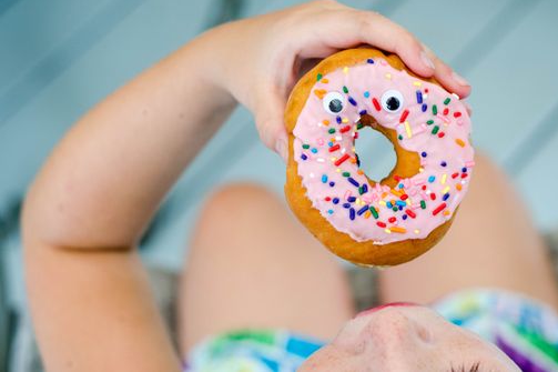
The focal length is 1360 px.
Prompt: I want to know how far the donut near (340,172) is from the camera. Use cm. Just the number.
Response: 57.7

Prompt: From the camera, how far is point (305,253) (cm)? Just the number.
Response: 78.8

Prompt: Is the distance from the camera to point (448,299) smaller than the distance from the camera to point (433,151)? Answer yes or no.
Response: no

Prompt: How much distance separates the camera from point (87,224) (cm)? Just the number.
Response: 68.5

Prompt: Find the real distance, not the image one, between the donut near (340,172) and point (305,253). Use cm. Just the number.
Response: 21.6

